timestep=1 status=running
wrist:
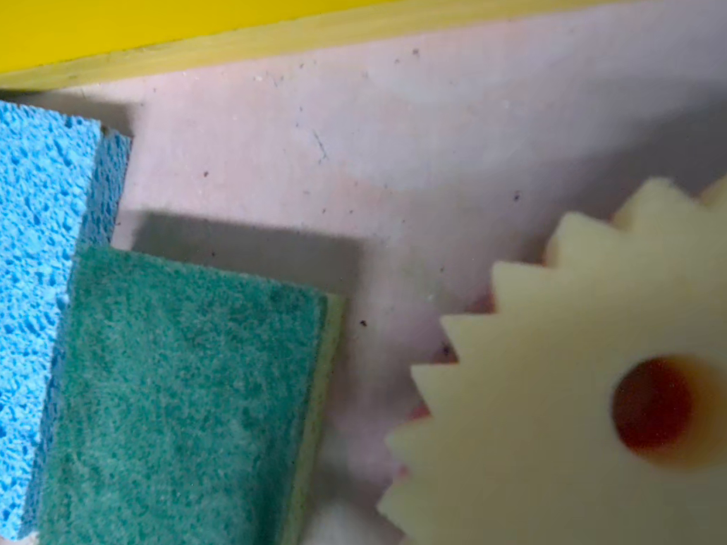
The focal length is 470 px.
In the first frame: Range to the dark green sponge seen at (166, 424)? about 4.2 inches
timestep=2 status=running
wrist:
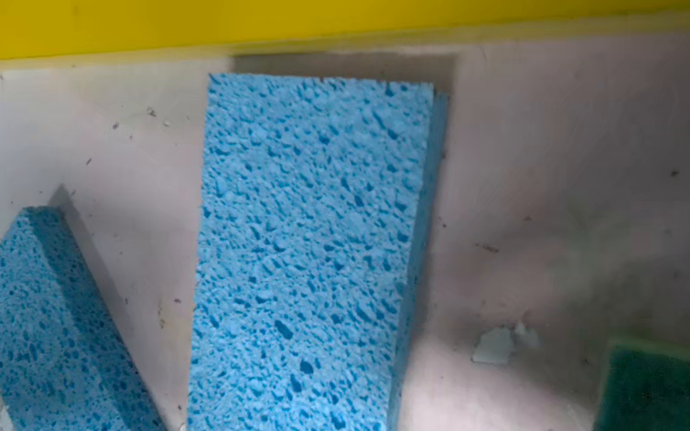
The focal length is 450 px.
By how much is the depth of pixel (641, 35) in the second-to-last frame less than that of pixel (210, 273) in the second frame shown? 1.3 inches
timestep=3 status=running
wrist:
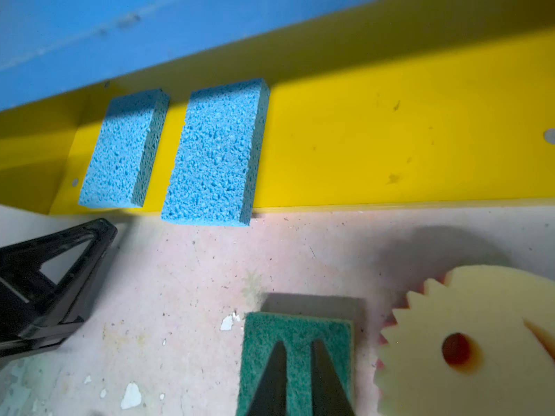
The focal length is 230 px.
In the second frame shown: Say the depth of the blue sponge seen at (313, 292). about 5.3 inches
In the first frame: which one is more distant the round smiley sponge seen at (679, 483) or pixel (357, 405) pixel (357, 405)
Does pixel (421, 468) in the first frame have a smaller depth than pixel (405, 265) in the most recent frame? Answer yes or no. yes
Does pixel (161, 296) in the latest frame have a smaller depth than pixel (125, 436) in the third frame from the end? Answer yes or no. no
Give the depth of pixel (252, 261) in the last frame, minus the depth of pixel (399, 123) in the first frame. 2.5 inches
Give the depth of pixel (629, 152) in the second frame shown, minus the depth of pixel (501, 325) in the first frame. 1.2 inches
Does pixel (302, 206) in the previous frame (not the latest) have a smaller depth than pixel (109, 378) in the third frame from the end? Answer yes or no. no
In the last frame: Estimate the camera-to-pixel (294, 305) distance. about 6.6 inches
